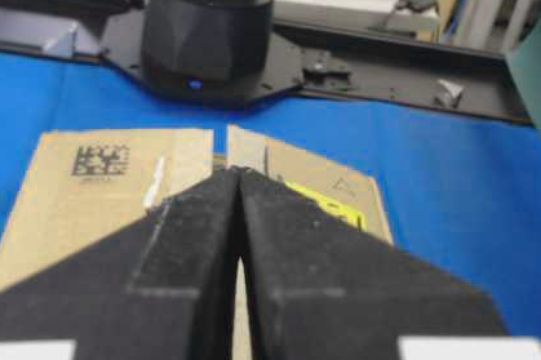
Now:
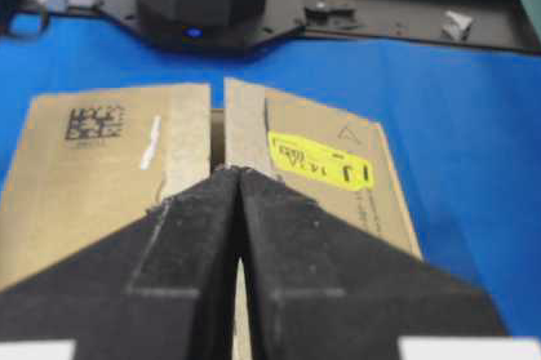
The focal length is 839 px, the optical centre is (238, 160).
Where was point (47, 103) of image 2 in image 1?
[55, 140]
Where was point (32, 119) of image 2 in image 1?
[41, 154]
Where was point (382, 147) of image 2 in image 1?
[375, 201]
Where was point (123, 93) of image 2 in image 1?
[129, 134]
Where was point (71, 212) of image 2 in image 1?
[76, 243]
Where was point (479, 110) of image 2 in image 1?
[467, 174]
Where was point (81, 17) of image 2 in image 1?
[87, 64]
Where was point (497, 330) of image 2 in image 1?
on the gripper
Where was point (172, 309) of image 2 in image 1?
on the gripper
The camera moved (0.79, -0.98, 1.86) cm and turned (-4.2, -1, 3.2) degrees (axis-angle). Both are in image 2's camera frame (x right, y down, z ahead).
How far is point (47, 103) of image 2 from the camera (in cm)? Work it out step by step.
Same point in image 1: (55, 140)
Lens distortion: small
With the camera's turn undone = (55, 140) rotated by (4.2, 1, -3.2) degrees = (67, 88)
Disparity in x = 67 - 47 = 20 px
Pixels from centre = 67 - 238 = -171 px
Depth = (focal length * move right - pixels from centre * move ahead) / disparity = (839 * 0.79 - (-171) * 1.86) / 20 = (662.81 - (-318.06)) / 20 = 980.87 / 20 = 49.0 cm
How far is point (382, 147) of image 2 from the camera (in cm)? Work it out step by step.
Same point in image 1: (375, 201)
Lens distortion: small
With the camera's turn undone = (375, 201) rotated by (4.2, 1, -3.2) degrees = (390, 131)
Disparity in y = 131 - 147 = -16 px
Pixels from centre = 131 - 160 = -29 px
Depth = (focal length * move down - pixels from centre * move ahead) / disparity = (839 * (-0.98) - (-29) * 1.86) / (-16) = (-822.22 - (-53.94)) / (-16) = -768.28 / (-16) = 48.0 cm
